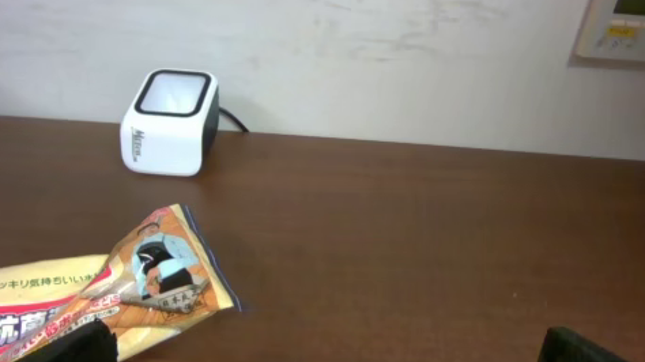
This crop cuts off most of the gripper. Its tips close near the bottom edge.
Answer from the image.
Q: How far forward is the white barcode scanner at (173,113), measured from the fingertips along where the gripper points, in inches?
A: 16.0 inches.
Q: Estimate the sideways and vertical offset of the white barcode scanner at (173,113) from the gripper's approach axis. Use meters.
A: 0.172 meters to the left, 0.060 meters down.
